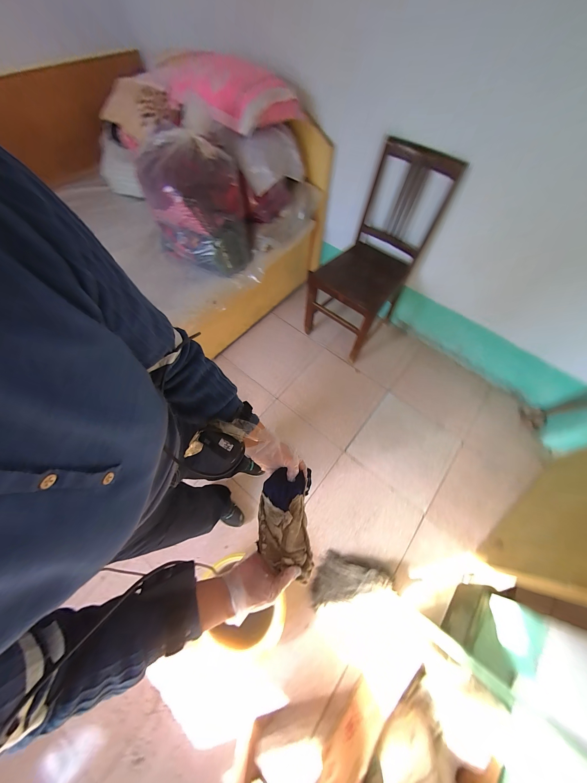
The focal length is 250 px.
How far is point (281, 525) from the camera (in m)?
0.42
